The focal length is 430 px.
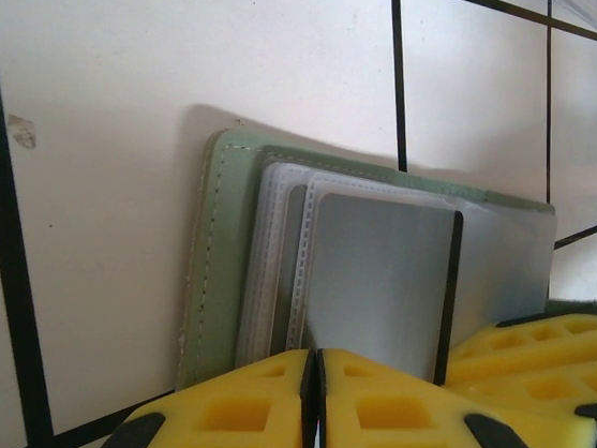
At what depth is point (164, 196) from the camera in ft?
0.281

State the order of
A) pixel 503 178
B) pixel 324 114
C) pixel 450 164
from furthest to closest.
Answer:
1. pixel 503 178
2. pixel 450 164
3. pixel 324 114

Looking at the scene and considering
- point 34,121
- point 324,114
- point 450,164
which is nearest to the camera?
point 34,121

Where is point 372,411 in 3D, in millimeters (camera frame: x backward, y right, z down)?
(-71, 12, 31)

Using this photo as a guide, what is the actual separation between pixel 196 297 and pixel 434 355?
0.074 metres

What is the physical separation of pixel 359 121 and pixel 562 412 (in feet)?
0.277

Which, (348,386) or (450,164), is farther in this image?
(450,164)

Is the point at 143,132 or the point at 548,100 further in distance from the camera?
the point at 548,100

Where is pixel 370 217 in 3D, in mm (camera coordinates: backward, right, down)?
(-100, 17, -2)

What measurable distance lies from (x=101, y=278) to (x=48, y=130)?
0.091 ft

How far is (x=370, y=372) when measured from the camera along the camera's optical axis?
0.078 m

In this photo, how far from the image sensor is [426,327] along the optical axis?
11.9cm

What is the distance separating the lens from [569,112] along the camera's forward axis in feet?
0.641

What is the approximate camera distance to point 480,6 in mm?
146

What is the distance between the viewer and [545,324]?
136 mm

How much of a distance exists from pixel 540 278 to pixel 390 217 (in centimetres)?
10.7

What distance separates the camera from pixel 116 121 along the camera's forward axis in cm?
7.9

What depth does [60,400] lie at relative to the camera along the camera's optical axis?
78mm

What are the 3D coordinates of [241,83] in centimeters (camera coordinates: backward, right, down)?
(-9.3, -1.3, -3.1)

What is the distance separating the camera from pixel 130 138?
0.265 ft

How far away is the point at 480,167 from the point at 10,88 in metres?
0.142

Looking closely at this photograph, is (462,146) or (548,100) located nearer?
(462,146)

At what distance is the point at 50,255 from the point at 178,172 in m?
0.028
